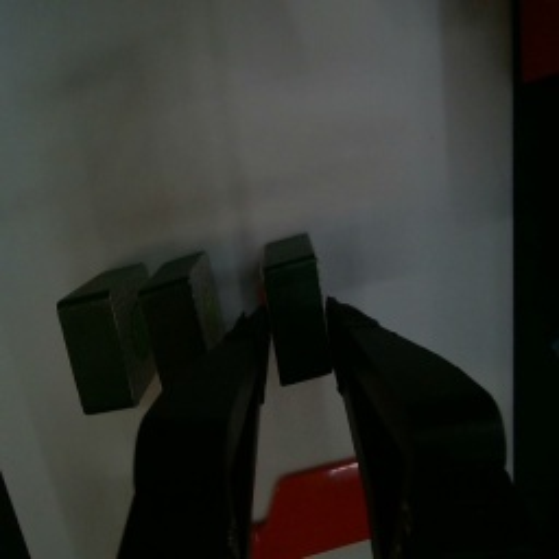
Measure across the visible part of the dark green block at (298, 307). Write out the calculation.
Actual span ≈ 2.1 cm
Opposite edges: (269, 313), (322, 304)
Span in the image = √((322 − 269)² + (313 − 304)²) = 54 px
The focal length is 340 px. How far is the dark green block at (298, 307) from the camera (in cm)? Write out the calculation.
Depth = focal length × actual span ÷ span in the image = 340 × 2.1 ÷ 54 = 13.2 cm
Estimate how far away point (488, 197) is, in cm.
16.3
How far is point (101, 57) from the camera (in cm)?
14.7
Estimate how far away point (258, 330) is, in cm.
11.9
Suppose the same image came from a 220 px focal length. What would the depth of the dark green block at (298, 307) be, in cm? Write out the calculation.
Depth = focal length × actual span ÷ span in the image = 220 × 2.1 ÷ 54 = 8.6 cm
